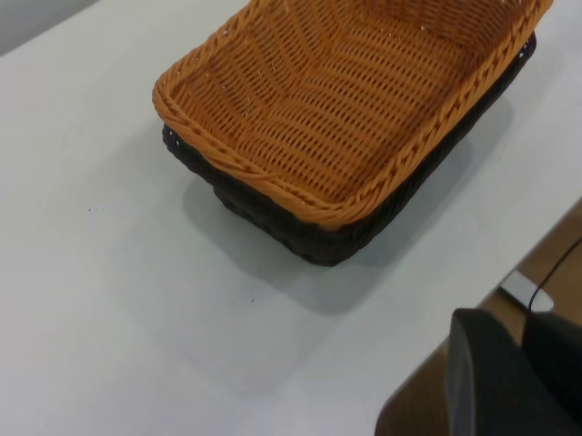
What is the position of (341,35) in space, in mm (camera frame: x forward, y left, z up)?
(536, -42, 181)

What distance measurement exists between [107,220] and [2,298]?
0.107 m

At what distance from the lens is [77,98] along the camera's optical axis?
0.616 m

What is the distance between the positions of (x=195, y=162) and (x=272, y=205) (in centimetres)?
7.5

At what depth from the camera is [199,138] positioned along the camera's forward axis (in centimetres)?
37.1

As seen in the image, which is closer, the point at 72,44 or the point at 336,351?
the point at 336,351

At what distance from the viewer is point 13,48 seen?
0.706m

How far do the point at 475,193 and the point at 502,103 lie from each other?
0.393 feet

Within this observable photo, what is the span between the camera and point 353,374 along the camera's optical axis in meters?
0.405

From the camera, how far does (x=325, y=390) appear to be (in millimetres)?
400

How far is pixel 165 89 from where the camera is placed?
39.9 centimetres

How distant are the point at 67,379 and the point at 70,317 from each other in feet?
0.170

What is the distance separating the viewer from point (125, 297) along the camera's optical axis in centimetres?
46.2

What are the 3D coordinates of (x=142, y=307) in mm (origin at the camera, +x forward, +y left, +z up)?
(455, 126, -68)

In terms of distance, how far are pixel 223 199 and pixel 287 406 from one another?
18.3 centimetres

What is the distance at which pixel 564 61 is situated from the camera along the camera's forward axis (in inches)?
22.91

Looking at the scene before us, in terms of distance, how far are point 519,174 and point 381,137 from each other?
0.430 feet

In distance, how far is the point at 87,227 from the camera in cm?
50.8

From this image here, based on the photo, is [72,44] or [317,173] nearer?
[317,173]

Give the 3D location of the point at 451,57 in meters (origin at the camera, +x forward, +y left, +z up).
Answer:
(0.510, -0.140, 0.152)
